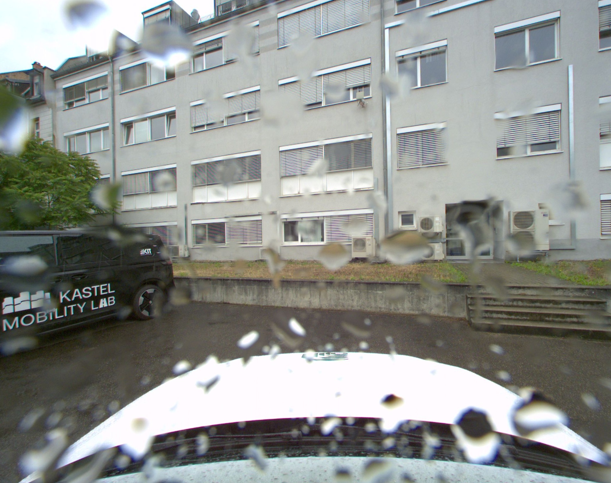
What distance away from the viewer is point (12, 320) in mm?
4308

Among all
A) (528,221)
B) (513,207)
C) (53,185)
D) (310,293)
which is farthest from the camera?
(53,185)

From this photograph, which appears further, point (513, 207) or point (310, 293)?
point (513, 207)

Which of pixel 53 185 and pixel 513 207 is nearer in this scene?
pixel 513 207

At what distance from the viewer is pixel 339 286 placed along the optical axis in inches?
249

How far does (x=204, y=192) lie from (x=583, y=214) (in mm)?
15735

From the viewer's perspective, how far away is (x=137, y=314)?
6.15 meters

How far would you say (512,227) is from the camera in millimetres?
9023

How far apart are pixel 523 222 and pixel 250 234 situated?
11062 millimetres

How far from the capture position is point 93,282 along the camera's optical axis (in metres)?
5.37

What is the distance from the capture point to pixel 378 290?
5984 millimetres

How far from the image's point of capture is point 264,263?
11.9 metres

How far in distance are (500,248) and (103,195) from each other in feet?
58.4

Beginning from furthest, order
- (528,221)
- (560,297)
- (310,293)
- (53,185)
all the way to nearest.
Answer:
(53,185)
(528,221)
(310,293)
(560,297)

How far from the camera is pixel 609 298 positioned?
446cm

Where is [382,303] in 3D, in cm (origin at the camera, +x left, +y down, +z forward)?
(-167, 132, 595)

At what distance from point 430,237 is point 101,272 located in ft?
32.8

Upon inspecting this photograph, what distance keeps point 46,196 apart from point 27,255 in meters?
11.1

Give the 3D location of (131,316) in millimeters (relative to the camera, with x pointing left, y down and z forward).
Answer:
(3577, 1532, 6038)

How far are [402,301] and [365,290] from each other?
0.79m

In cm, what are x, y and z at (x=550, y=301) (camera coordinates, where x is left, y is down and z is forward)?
(-417, 100, 455)

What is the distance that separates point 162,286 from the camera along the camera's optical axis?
6.64 meters

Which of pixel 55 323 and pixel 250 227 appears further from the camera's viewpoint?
pixel 250 227
